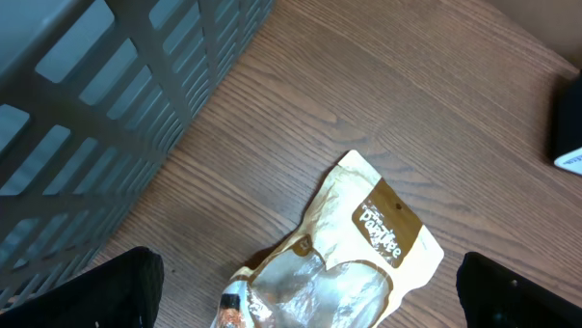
Prompt: Find the grey basket at pixel column 120, row 49 in the image. Is the snack bag at pixel column 360, row 255 to the right or left of it?
Response: right

Prompt: Is 2.8 centimetres of forward travel too little to carry the fingertips to the point where they line up with the grey basket at pixel column 120, row 49? Write 1 for yes and 0 for no.
Response: 1

Prompt: If the gripper picked up the snack bag at pixel column 360, row 255, would it bring it closer to the camera or farther from the camera to place it at the grey basket at pixel column 120, row 49?
Response: closer

Prompt: Relative to the snack bag at pixel column 360, row 255, is the grey basket at pixel column 120, row 49 up or down in the image?
Response: up

